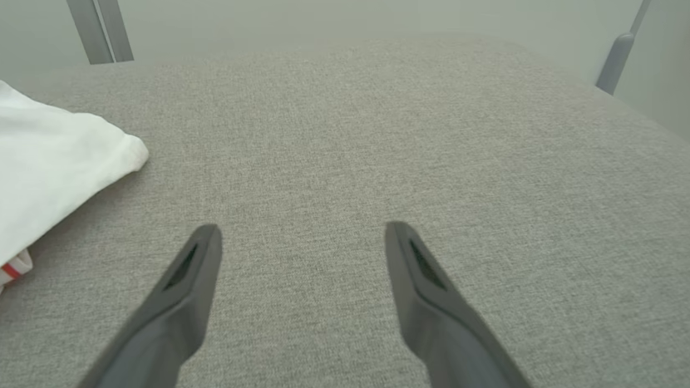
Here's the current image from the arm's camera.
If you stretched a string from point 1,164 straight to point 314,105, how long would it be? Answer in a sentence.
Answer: A straight line from point 1,164 to point 314,105 would be 20.5 cm long.
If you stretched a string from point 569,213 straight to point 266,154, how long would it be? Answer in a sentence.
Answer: A straight line from point 569,213 to point 266,154 would be 17.8 cm long.
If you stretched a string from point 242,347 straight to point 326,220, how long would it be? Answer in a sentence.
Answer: A straight line from point 242,347 to point 326,220 would be 8.2 cm long.
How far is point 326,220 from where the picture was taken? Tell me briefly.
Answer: The camera sees point 326,220 at a depth of 22.1 cm.
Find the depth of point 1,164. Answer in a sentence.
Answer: Seen from the camera, point 1,164 lies at a depth of 18.6 cm.
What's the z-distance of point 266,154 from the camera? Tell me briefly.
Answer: The camera's distance to point 266,154 comes out to 25.9 cm.
